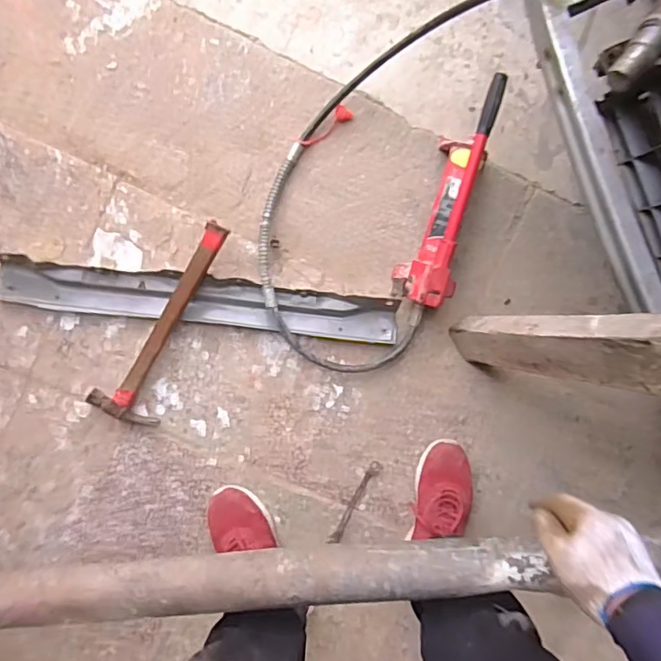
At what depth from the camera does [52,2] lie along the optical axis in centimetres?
94.8

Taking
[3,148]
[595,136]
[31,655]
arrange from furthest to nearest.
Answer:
[31,655] → [3,148] → [595,136]

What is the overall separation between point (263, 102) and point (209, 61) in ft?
0.370

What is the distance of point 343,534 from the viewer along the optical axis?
3.486 ft

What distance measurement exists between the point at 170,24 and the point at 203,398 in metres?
0.658

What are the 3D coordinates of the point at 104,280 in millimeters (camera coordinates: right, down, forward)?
(-384, -87, 973)

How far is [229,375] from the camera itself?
1.025 metres

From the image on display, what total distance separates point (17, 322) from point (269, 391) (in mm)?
455

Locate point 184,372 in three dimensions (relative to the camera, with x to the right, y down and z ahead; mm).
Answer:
(-260, 74, 1024)

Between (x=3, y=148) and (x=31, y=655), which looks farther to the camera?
(x=31, y=655)

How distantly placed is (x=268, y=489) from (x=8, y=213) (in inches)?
26.24

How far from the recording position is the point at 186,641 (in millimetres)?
1070

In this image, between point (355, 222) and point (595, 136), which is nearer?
point (595, 136)

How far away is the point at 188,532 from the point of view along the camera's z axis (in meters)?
1.057

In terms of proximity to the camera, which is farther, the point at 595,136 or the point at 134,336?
the point at 134,336

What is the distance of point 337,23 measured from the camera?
0.988 m

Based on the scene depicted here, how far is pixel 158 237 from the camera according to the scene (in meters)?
0.997

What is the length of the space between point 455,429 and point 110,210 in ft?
2.426

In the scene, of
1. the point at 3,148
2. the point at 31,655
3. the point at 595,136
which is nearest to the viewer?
the point at 595,136

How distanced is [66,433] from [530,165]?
0.985 metres

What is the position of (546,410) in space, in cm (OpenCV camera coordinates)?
(41.7, 15.3, 103.8)

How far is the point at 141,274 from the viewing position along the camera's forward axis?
983 mm

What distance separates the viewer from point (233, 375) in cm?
102.6
